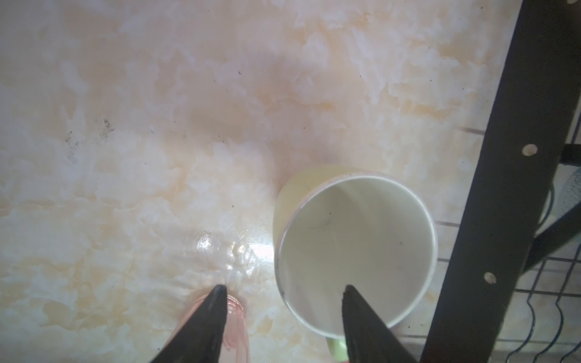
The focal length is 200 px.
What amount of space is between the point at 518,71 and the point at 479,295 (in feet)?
0.56

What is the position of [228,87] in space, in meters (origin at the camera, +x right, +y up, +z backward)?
(-0.048, 0.077, -0.177)

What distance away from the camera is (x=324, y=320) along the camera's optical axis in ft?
0.36

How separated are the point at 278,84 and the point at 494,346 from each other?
25.7cm

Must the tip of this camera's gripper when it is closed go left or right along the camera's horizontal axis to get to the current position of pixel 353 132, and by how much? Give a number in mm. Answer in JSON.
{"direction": "right", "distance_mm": 68}

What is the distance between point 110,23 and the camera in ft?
0.53

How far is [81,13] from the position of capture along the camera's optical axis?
159mm

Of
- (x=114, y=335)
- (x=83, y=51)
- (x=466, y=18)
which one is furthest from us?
(x=114, y=335)

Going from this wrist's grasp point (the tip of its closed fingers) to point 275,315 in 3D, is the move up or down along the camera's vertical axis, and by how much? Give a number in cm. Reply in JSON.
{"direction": "down", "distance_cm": 8.4}

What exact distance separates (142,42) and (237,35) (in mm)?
78

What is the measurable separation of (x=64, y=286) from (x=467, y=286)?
0.37m

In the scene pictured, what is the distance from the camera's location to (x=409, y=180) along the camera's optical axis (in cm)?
20.5

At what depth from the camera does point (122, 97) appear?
6.73 inches

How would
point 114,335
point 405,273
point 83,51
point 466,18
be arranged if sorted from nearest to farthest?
point 405,273 < point 83,51 < point 466,18 < point 114,335

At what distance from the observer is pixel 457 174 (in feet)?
0.69

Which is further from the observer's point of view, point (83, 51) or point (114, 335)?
point (114, 335)

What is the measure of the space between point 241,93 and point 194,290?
0.18 meters

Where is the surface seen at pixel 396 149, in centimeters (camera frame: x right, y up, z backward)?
(11.2, 2.9, -19.9)

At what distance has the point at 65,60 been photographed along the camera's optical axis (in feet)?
0.53

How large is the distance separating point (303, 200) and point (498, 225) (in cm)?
17.6

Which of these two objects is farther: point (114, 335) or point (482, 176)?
point (114, 335)

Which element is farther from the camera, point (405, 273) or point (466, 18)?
point (466, 18)

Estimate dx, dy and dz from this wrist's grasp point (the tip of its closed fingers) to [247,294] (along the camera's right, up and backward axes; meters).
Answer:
(-0.036, -0.059, -0.117)

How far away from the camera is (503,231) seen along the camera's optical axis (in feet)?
0.51

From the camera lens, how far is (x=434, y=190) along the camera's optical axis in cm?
21.0

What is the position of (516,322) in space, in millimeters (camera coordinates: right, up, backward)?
(286, -161, -248)

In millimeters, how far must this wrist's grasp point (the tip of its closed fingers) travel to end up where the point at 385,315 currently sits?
61
